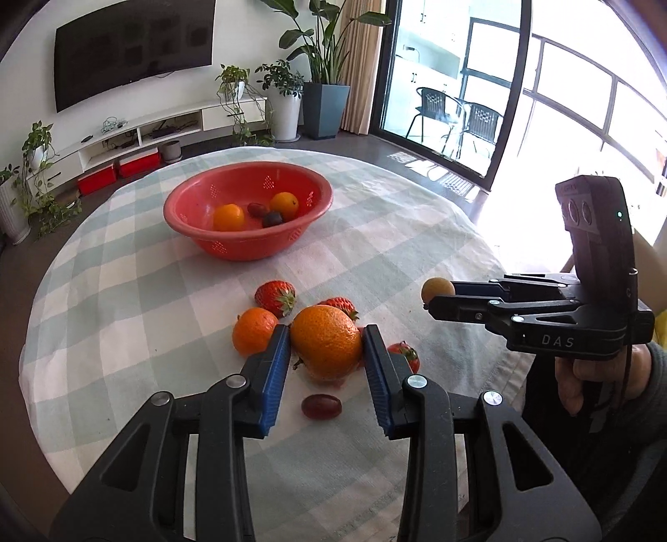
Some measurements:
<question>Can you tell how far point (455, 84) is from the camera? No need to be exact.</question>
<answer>~183 cm</answer>
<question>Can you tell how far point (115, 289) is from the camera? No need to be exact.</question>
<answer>~21 cm</answer>
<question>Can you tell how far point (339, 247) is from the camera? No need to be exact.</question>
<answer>~30 cm</answer>
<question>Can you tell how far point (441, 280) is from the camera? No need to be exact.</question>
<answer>~18 cm</answer>
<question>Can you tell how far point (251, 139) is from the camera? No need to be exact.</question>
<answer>~177 cm</answer>
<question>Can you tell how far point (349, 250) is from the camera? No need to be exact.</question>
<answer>~30 cm</answer>
